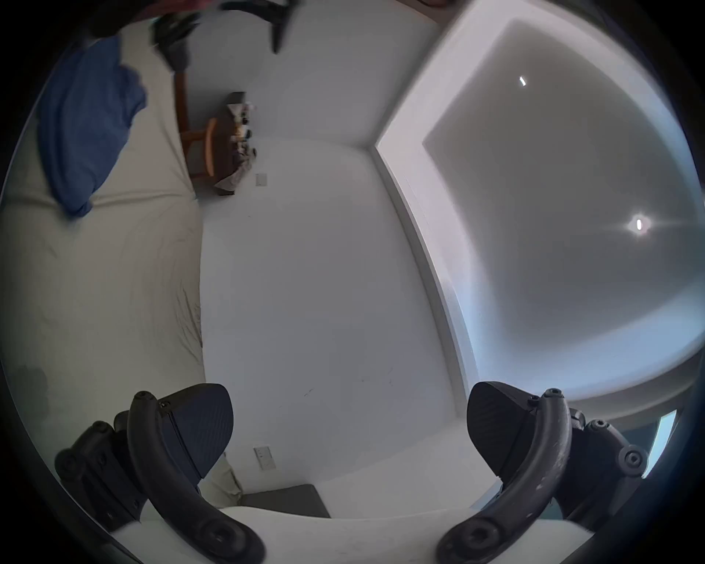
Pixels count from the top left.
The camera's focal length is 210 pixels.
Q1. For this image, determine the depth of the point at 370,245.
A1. 72.7 in

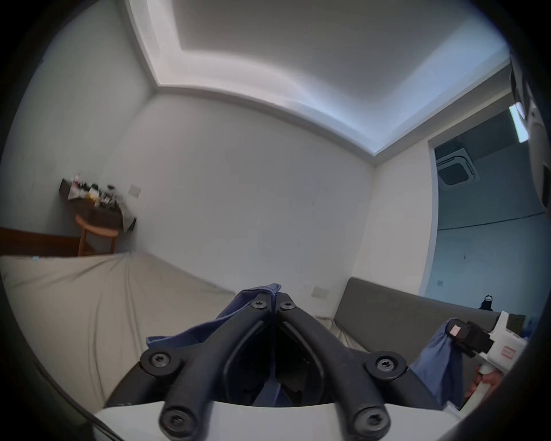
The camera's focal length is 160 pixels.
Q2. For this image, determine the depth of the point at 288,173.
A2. 62.4 in

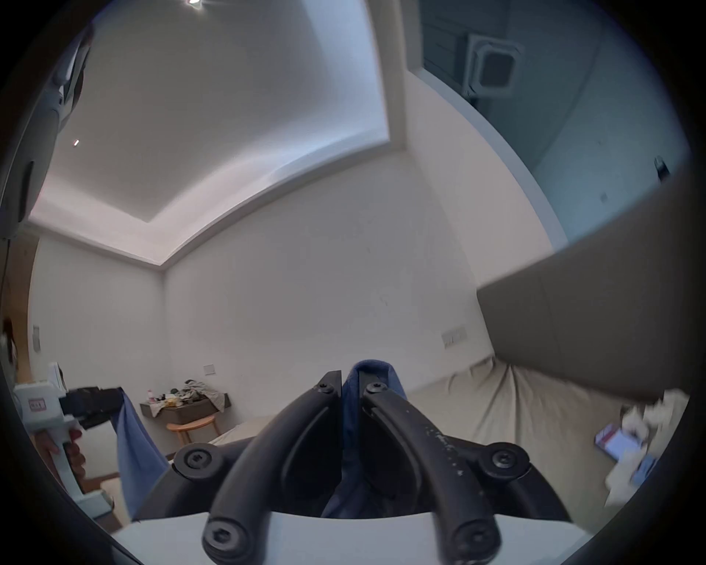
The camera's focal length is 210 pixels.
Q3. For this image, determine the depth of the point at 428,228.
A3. 59.2 in

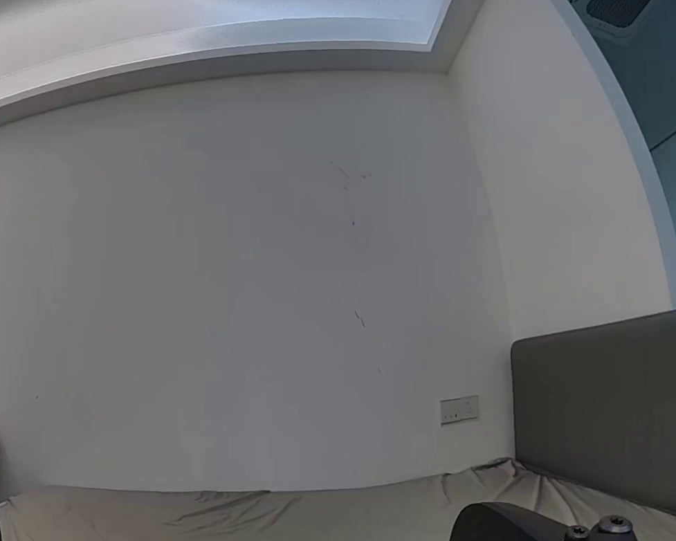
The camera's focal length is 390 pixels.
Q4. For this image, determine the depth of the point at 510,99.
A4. 59.2 in

